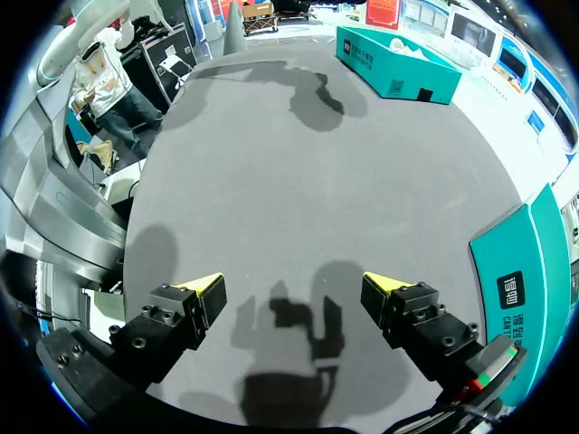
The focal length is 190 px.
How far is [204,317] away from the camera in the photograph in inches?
3.00

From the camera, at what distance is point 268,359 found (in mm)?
181

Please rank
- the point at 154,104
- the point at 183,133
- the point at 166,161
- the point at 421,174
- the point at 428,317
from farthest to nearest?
the point at 154,104 > the point at 183,133 > the point at 166,161 > the point at 421,174 > the point at 428,317

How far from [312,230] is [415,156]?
0.829 ft

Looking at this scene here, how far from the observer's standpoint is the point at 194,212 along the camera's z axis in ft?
0.928

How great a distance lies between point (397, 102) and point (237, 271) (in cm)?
53.0

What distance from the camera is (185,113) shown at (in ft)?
1.429

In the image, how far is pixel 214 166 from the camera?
0.324 m

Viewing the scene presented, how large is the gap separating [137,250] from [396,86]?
2.234ft

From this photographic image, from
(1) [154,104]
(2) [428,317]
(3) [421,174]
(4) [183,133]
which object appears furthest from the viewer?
(1) [154,104]

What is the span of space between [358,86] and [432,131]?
0.238 meters

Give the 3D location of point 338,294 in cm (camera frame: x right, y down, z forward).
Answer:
(5.6, 10.7, 21.6)

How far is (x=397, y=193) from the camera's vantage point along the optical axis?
274 mm

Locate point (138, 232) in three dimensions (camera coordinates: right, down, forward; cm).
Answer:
(-29.0, 4.7, 27.2)

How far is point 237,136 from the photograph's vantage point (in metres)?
0.357

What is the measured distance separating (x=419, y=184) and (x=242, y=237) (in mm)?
302

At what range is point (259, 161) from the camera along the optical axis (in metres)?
0.321

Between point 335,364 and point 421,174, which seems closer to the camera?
point 335,364

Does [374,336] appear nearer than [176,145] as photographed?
Yes

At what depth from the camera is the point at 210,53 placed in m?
2.082

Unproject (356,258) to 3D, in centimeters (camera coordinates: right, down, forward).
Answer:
(8.3, 6.6, 23.5)

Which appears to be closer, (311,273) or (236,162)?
(311,273)

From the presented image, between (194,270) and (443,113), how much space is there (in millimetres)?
709
